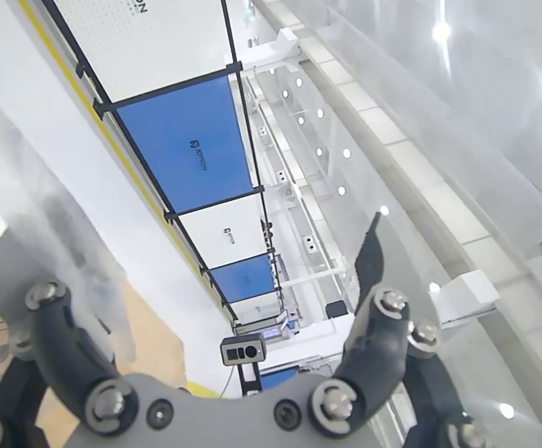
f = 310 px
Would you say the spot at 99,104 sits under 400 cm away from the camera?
yes
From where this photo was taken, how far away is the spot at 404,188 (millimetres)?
roughly 6201 mm
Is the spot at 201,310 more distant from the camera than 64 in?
yes
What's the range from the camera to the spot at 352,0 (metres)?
roughly 5.619 m
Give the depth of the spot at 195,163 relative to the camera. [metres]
roughly 2.782 m
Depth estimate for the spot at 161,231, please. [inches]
roughly 117.9 in
